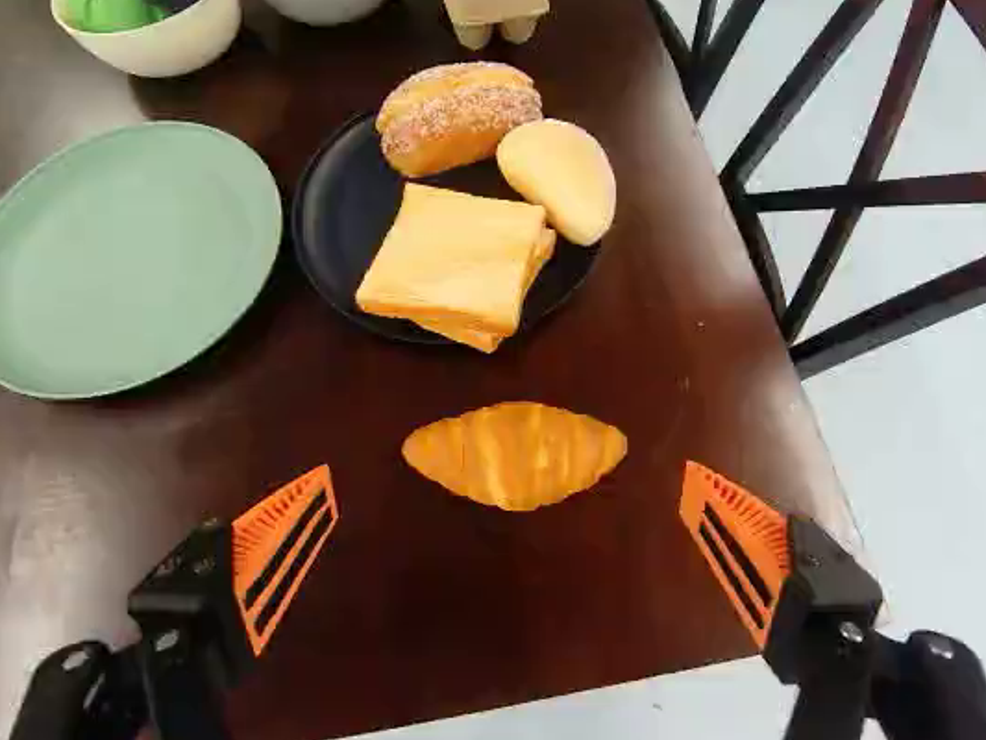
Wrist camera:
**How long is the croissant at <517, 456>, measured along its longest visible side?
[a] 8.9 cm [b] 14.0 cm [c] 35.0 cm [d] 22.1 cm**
b

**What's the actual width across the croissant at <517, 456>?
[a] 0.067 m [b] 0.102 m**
a

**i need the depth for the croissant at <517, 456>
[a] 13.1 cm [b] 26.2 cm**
b

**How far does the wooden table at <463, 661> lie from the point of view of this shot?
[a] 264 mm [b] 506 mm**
a

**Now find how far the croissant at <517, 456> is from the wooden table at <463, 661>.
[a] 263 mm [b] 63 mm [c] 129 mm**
c

